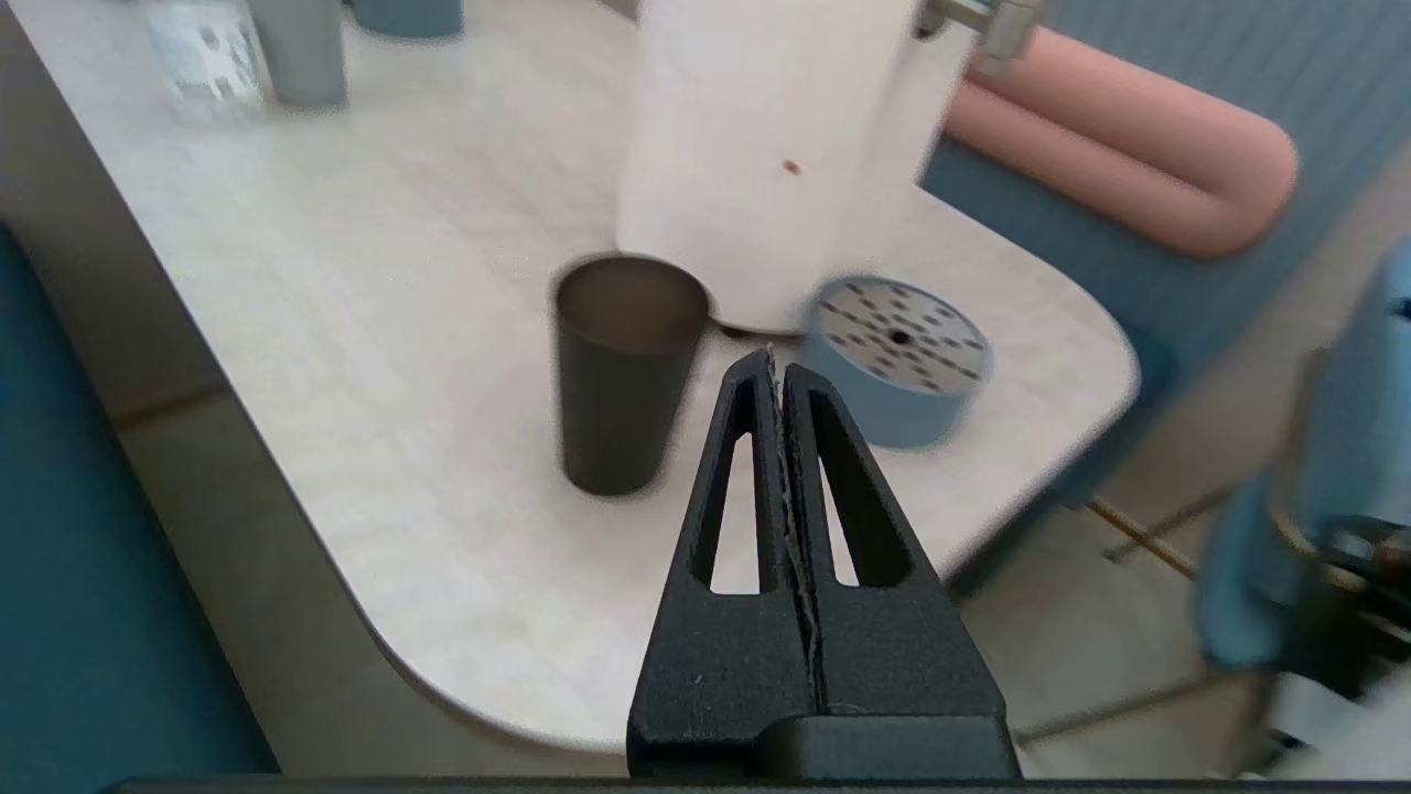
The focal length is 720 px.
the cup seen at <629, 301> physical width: 61 millimetres
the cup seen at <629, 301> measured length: 124 millimetres
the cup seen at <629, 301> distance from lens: 367 millimetres
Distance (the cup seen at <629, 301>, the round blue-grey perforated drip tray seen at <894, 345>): 189 millimetres
